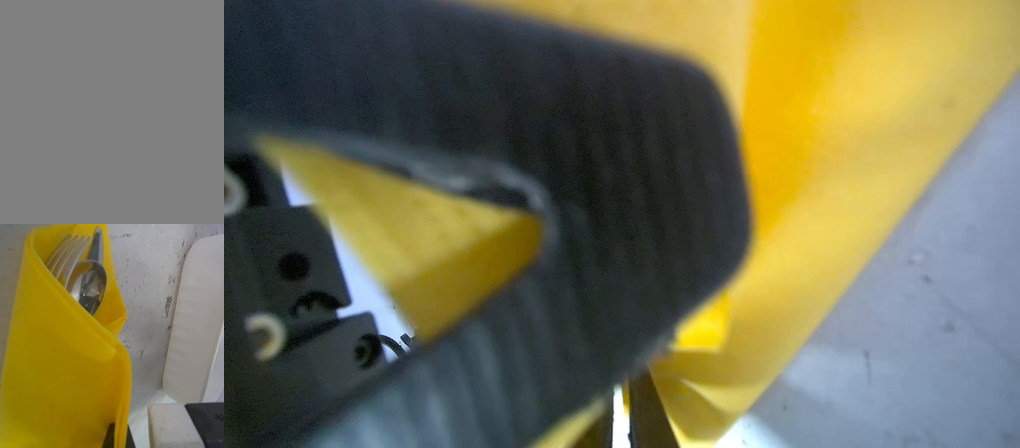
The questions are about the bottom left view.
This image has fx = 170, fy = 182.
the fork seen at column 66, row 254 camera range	102 millimeters
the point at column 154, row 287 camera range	185 millimeters
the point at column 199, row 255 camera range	195 millimeters
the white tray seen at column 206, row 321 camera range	187 millimeters
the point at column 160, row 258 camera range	178 millimeters
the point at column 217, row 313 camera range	177 millimeters
